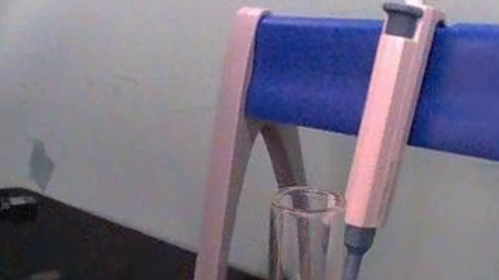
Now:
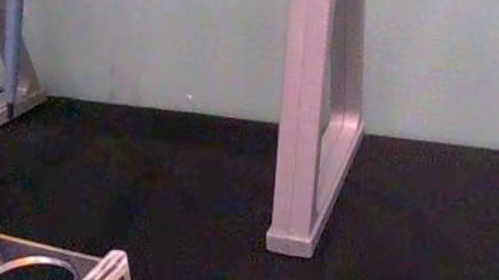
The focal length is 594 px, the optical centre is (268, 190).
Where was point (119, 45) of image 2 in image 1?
[406, 275]
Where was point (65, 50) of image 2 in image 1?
hidden
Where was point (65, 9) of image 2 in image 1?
hidden
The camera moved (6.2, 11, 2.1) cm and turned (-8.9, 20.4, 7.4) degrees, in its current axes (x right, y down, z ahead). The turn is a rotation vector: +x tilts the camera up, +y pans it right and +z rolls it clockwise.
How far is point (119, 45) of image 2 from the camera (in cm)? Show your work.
Same point in image 1: (406, 275)
Lens distortion: small
With the camera's turn undone = (406, 275) rotated by (8.9, -20.4, -7.4) degrees = (195, 176)
Shift in y = 176 - 45 = 131 px
Pixels from centre = 176 - 190 = -14 px
Depth = (focal length * move down - pixels from centre * move ahead) / shift = (594 * 11 - (-14) * 2.1) / 131 = (6534 - (-29.4)) / 131 = 6563.4 / 131 = 50.1 cm
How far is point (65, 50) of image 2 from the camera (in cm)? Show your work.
Same point in image 1: hidden, so can't triangulate
Depth ~ 51.2 cm
